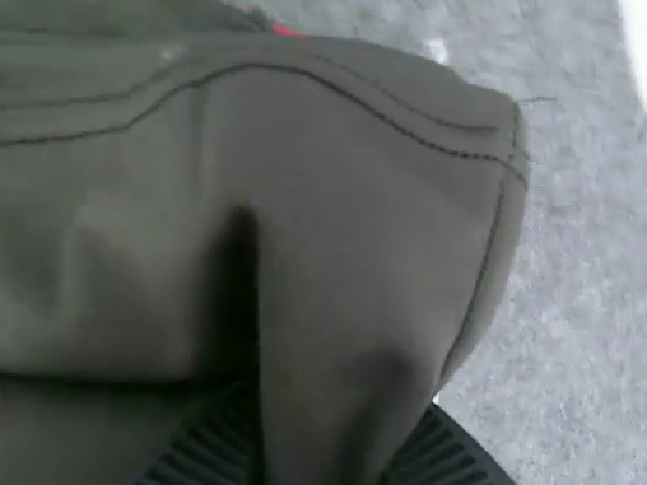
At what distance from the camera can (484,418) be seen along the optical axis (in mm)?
239

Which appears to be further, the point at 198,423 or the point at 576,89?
the point at 576,89

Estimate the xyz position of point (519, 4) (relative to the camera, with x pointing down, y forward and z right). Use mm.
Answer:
(-114, 274, 93)

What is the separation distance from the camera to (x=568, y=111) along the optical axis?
0.281 meters

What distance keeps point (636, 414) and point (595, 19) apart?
0.206 meters

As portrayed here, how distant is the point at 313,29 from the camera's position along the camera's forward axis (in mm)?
224

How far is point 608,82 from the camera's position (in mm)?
297

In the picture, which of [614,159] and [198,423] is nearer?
[198,423]

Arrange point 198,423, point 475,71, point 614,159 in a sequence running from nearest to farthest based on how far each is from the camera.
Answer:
1. point 198,423
2. point 475,71
3. point 614,159

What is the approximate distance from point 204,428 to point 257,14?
0.156m

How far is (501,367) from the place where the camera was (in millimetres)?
246

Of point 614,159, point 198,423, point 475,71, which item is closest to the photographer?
point 198,423

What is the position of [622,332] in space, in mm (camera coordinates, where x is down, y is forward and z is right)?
(46, 282, 152)

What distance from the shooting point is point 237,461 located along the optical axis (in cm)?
9.5

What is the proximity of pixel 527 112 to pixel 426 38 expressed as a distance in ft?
0.205

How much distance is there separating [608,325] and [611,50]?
14.6 centimetres

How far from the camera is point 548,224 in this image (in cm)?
26.8

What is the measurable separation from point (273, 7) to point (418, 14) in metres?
0.067

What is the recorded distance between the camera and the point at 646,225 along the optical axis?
29.9 cm

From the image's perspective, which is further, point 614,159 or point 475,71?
point 614,159

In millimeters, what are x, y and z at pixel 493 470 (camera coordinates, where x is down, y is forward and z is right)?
(36, 89, 27)

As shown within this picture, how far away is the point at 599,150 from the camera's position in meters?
0.289

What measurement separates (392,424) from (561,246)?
198 millimetres
